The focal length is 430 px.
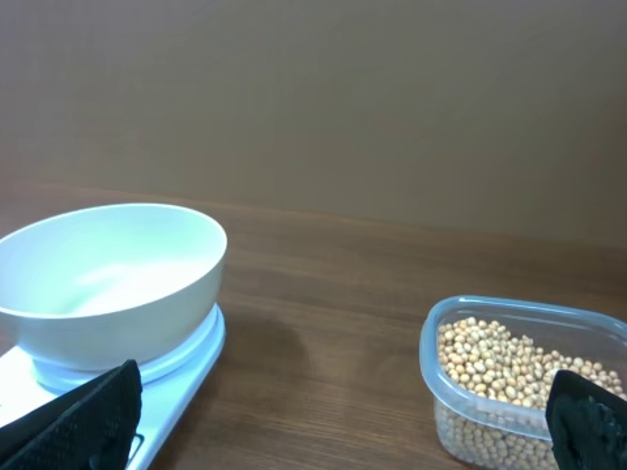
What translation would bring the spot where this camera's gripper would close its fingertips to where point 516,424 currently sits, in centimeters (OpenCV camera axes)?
(10.4, 7.0, 12.8)

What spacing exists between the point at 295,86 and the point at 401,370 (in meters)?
0.395

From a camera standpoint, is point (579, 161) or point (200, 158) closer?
point (579, 161)

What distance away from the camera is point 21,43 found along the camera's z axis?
646 mm

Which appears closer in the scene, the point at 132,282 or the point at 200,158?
the point at 132,282

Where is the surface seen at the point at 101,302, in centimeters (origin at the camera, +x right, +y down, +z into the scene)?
(-17.8, 5.7, 37.1)

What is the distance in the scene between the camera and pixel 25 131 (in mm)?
715

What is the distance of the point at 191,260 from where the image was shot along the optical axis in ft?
1.288

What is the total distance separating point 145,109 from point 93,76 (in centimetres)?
8.7

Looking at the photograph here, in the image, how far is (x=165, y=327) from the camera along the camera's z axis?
0.939 ft

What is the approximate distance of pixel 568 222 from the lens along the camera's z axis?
0.561 m

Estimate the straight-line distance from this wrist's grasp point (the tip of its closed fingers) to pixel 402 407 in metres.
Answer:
0.252

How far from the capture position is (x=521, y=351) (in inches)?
12.04

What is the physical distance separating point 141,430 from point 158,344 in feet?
0.176

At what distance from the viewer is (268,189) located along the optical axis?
653 mm

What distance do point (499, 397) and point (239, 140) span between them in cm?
49.8

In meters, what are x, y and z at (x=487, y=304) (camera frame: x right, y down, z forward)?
(0.135, 0.054, 0.317)

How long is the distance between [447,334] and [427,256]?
0.247m

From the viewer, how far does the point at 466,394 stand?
0.235m

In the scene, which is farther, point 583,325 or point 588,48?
point 588,48

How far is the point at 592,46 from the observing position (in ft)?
1.519

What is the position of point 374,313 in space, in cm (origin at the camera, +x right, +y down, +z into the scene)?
(6.2, 8.0, 42.4)

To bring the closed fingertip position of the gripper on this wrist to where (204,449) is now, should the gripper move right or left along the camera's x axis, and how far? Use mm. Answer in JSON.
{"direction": "left", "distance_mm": 80}

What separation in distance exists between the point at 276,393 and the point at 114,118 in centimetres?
52.4

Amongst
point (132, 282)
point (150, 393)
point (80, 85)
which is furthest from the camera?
point (80, 85)

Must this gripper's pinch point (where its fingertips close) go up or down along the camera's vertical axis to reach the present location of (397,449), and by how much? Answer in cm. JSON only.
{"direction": "down", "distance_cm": 11.3}

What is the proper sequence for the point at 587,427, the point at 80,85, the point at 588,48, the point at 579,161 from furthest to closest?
the point at 80,85, the point at 579,161, the point at 588,48, the point at 587,427
